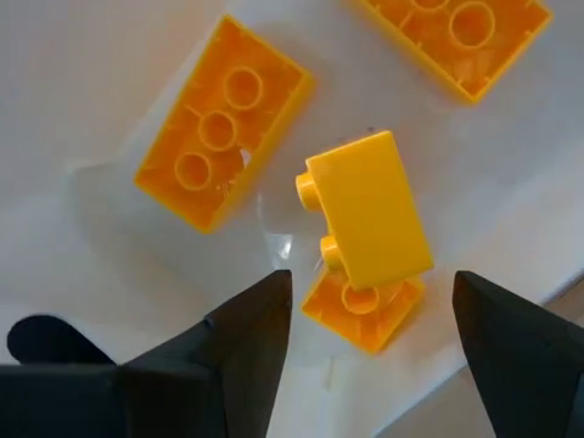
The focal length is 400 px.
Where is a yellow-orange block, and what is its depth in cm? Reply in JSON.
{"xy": [247, 86], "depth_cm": 12.8}
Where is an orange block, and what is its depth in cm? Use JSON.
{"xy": [363, 314], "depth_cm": 14.9}
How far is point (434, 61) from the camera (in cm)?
12.3
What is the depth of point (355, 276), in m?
0.109
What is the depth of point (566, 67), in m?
0.137
